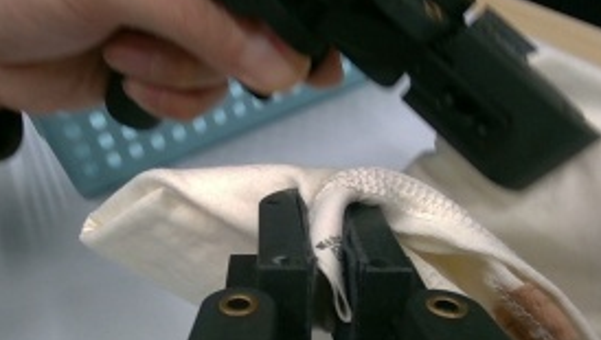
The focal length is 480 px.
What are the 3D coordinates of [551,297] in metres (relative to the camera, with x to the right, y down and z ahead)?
(0.048, 0.024, 0.093)

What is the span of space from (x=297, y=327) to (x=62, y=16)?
0.332 feet

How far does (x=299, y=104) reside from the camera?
36.1 centimetres

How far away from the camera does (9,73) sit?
0.483 feet

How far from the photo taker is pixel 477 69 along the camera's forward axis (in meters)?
0.108

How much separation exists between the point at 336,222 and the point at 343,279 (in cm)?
1.1

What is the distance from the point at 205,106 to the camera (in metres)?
0.162

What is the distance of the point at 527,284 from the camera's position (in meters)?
0.094

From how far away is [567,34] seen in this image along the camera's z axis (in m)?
0.469

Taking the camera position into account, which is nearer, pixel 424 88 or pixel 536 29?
pixel 424 88

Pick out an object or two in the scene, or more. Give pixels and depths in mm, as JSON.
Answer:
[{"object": "cloth", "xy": [187, 222], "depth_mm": 107}, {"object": "stitched hem", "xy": [400, 202], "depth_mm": 95}]

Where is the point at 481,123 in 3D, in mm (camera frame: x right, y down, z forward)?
(41, -10, 112)

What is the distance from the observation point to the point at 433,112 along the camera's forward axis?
0.381 feet

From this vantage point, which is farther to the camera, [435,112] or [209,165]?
[209,165]

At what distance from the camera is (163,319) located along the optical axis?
23.5cm

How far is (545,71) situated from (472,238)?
1.73 inches

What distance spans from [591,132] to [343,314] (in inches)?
2.43
